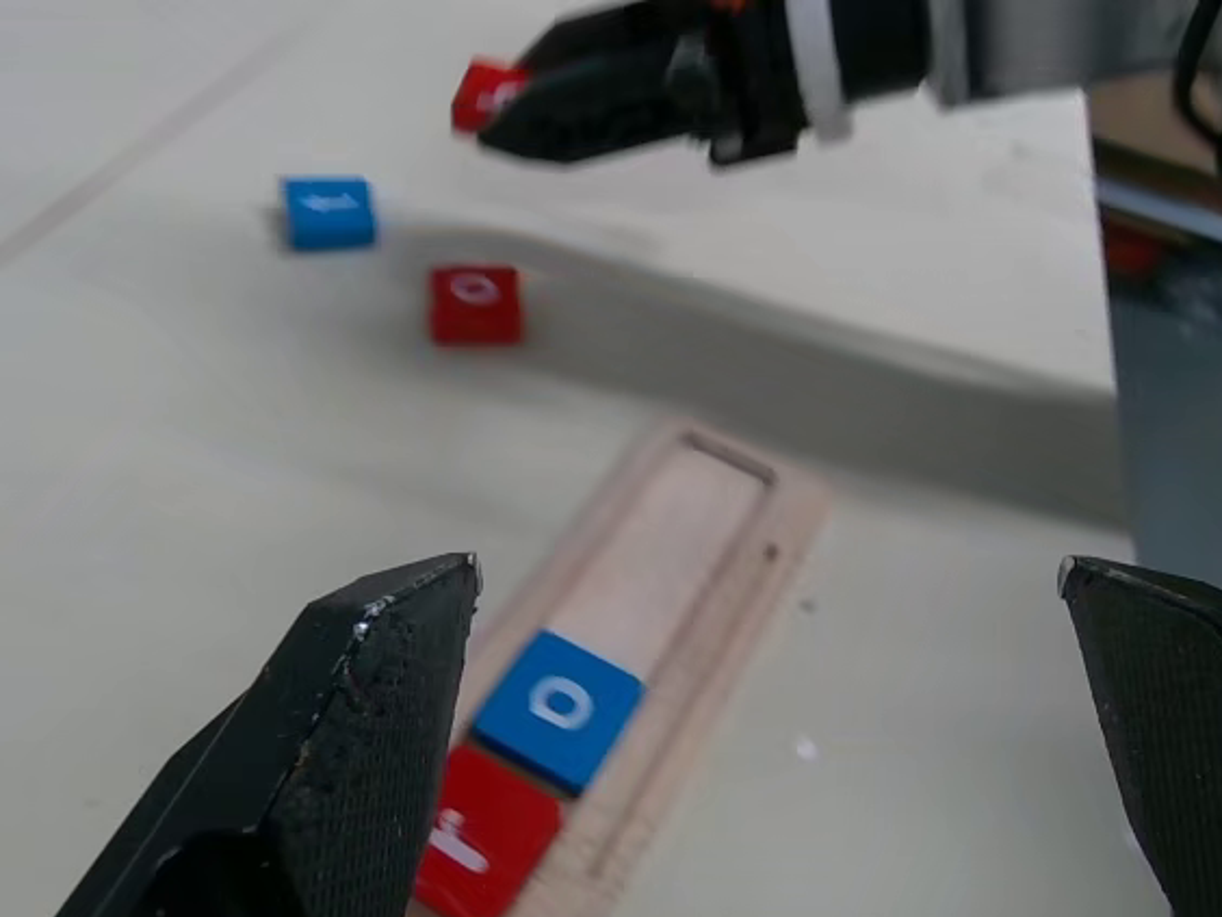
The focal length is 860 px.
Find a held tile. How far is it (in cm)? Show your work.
Pixel: (486, 94)
Edges: (452, 120), (508, 63)
Apparent size = sqrt((508 - 452)**2 + (120 - 63)**2) = 80 px
True size ~ 2.7 cm
Distance = focal length * true size / apparent size = 860 * 2.7 / 80 = 29.0 cm
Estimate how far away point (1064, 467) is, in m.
0.30
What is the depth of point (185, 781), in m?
0.06
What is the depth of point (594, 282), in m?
0.31
